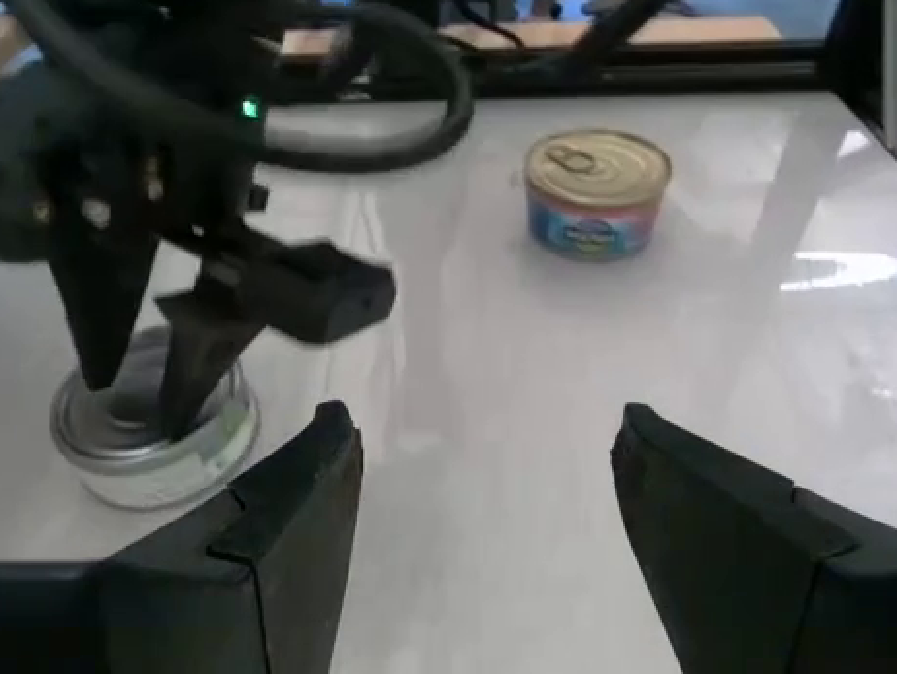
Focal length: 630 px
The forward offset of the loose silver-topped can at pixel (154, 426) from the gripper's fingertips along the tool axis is 137 millimeters.
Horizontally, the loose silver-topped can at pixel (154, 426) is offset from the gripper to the left.
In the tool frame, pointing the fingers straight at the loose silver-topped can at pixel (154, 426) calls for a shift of 125 millimeters to the left and 72 millimeters down.
